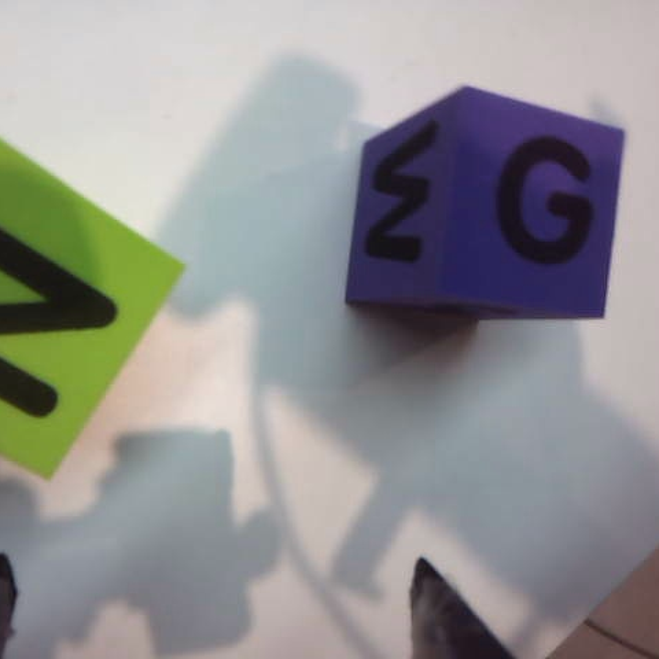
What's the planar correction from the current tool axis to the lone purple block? 0.060 m right; 0.033 m up
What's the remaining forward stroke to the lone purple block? 0.081 m
